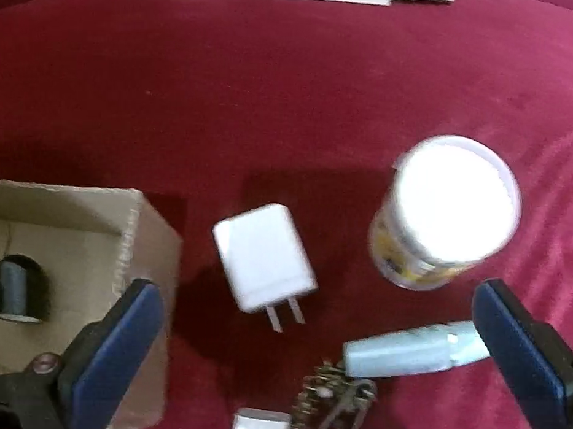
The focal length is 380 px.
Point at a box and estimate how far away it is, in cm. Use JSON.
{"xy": [131, 239], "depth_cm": 14.8}
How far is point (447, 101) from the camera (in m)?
0.26
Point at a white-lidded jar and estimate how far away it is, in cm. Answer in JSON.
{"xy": [444, 220], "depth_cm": 15.0}
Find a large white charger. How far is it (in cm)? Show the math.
Pixel: (263, 266)
Opposite edges: (228, 283), (307, 255)
Size in the image = √((307 - 228)² + (283 - 255)²) = 84 px
Physical size ≈ 4.4 cm
Distance from the camera = focal length × physical size / size in the image = 380 × 4.4 / 84 = 19.9 cm
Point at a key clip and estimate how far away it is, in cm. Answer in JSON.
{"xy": [337, 407], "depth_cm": 17.1}
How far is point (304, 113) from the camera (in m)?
0.26
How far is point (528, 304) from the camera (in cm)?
20.0
